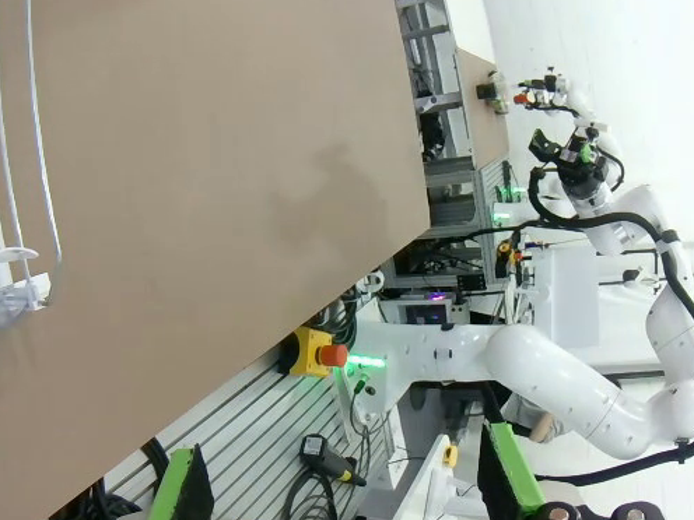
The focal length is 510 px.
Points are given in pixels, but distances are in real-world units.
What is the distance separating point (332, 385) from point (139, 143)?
0.67 m

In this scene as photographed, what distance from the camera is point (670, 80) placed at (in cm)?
311.2

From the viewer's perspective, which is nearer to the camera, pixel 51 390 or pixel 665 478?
pixel 51 390

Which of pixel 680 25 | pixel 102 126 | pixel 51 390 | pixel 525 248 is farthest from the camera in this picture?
pixel 680 25

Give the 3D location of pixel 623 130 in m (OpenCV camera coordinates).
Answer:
(2.097, -1.000, 3.389)

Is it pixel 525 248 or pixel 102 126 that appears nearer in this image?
pixel 102 126

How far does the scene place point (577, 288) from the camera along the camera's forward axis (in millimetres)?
2300

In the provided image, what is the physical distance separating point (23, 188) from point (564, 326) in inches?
94.18

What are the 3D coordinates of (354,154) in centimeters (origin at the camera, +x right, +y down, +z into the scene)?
(1.3, -16.7, 79.2)

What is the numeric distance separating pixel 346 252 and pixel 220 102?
0.31 m

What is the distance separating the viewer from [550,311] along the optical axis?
2328mm

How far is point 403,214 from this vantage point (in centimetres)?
96.7

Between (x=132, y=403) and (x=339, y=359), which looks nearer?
(x=132, y=403)

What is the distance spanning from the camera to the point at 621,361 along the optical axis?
3.46 meters

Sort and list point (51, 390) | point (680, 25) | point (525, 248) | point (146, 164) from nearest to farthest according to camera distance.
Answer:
point (51, 390), point (146, 164), point (525, 248), point (680, 25)

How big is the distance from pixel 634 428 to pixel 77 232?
850 millimetres

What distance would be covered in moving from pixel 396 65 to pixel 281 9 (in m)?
0.42

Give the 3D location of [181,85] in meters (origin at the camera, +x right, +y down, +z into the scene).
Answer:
(-0.158, -0.170, 0.455)

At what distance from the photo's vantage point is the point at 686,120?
123.06 inches

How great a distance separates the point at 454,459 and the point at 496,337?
593mm

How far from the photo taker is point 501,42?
3672 mm

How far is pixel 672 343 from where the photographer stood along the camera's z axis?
79.7 cm

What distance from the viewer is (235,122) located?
1.736 feet
